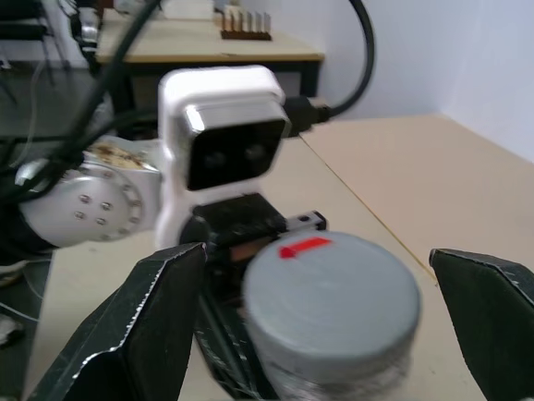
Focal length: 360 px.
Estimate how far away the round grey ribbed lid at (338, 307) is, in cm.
9.0
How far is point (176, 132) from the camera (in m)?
0.139
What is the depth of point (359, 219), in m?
0.480
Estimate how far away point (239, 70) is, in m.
0.142
